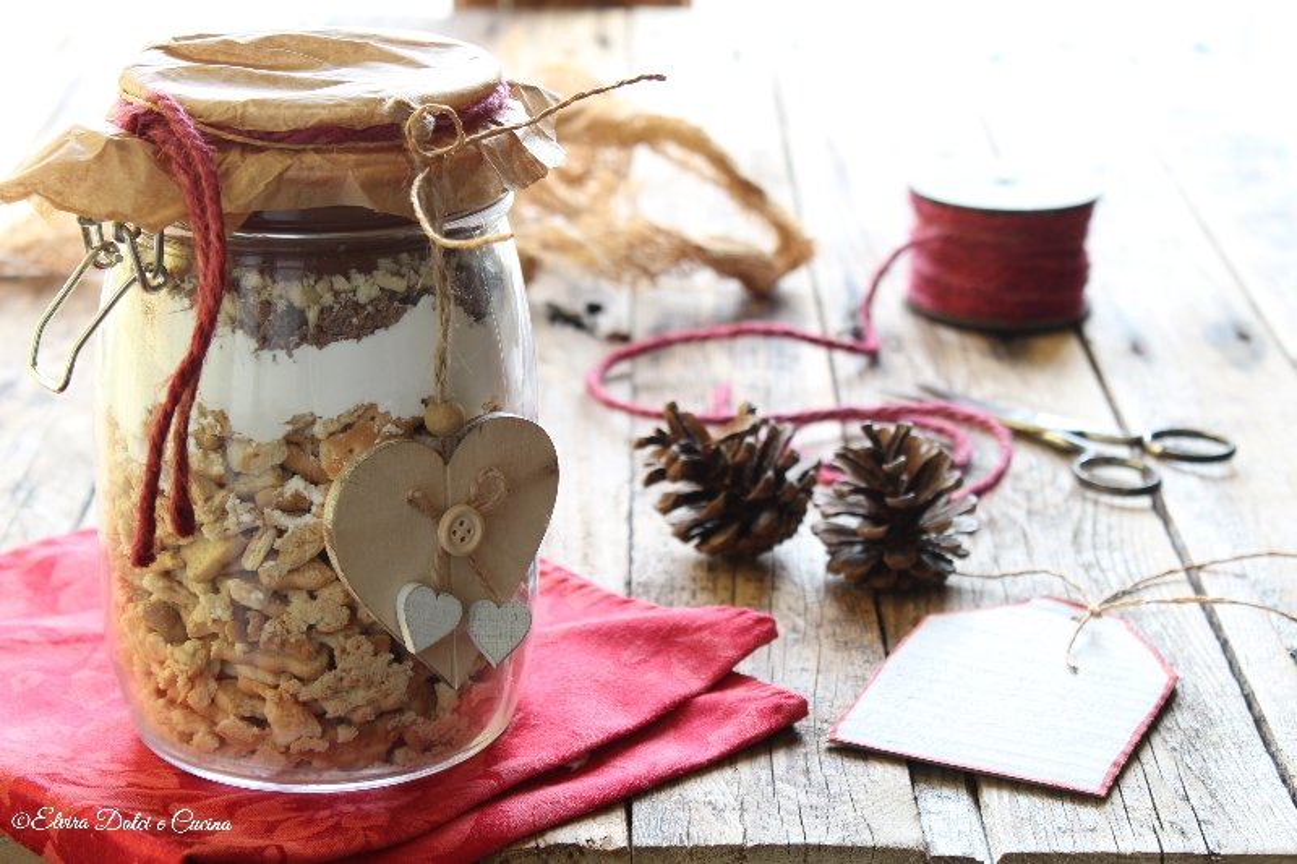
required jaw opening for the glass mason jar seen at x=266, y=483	0.10 m.
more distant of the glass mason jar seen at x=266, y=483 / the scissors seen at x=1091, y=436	The scissors.
